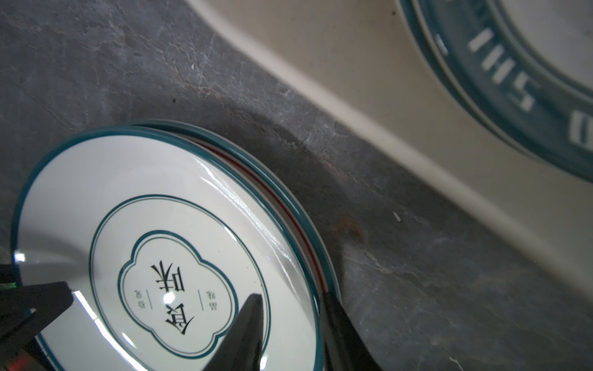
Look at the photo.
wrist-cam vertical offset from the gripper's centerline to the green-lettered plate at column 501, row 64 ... 9.0 cm up
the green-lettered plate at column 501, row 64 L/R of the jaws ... Right
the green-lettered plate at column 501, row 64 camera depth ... 6.5 cm
